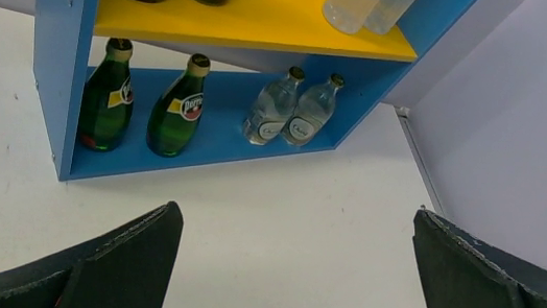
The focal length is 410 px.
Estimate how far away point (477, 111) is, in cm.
95.3
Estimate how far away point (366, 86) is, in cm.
76.2
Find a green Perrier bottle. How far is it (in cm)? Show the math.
Position in the image: (175, 113)
Edges: (159, 97), (200, 111)
Size in pixels = sqrt((200 - 159)**2 + (111 - 97)**2) = 43 px
True size ~ 5.6 cm
Distance from the camera = focal length * true size / size in pixels = 410 * 5.6 / 43 = 53.4 cm
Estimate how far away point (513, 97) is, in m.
0.882
